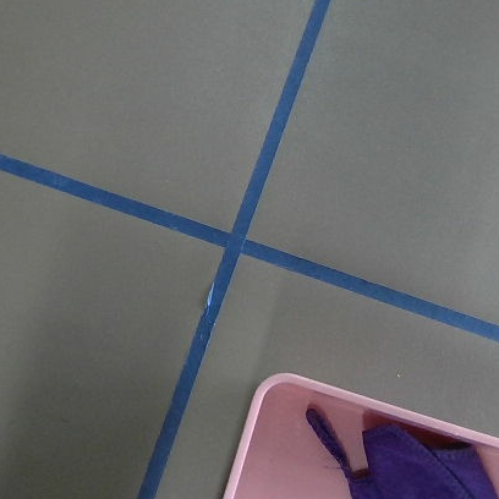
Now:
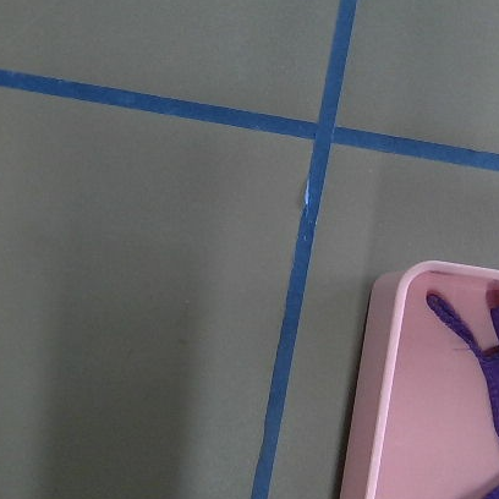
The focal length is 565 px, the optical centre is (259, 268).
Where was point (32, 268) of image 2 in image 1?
out of view
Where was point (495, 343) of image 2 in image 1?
[365, 466]
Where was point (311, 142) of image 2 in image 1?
[222, 249]
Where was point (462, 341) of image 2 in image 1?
[334, 460]
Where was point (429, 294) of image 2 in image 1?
[310, 408]
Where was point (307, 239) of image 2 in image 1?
[203, 337]
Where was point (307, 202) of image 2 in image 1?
[209, 303]
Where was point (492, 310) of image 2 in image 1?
[363, 432]
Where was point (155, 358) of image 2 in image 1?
[34, 432]
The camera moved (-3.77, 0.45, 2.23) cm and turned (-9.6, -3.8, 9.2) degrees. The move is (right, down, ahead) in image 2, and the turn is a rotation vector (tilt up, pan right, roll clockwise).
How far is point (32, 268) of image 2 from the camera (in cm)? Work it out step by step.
Match in image 1: out of view, so can't triangulate
Depth ≈ 34.2 cm
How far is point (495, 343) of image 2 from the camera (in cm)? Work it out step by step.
Match in image 1: (365, 466)
Lens distortion: small
Corrected for the turn = (365, 466) rotated by (9.6, 3.8, -9.2) degrees = (421, 346)
Disparity in x = 421 − 495 = -74 px
Pixels from centre = 421 − 259 = 162 px
Depth = (focal length × move right − pixels from centre × move ahead) ÷ disparity = (565 × (-3.77) − 162 × 2.23) ÷ (-74) = (-2130.05 − 361.26) ÷ (-74) = -2491.31 ÷ (-74) = 33.7 cm
